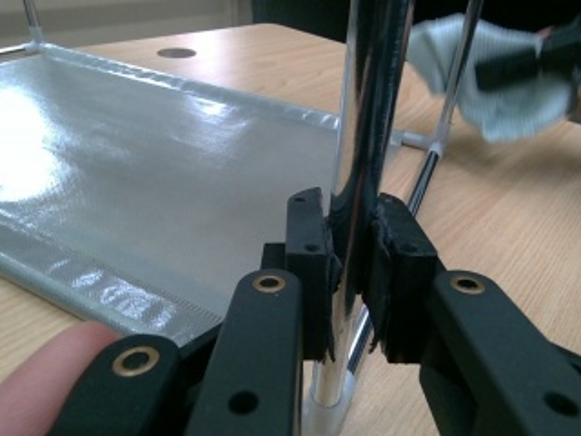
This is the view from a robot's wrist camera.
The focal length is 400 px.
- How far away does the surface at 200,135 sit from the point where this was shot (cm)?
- approximately 32.8cm
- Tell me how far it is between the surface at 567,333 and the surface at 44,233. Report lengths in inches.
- approximately 10.8in
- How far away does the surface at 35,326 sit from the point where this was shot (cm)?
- approximately 17.2cm
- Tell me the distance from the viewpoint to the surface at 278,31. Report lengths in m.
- approximately 0.662m
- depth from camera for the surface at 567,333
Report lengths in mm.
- approximately 183mm
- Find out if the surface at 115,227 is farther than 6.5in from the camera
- yes
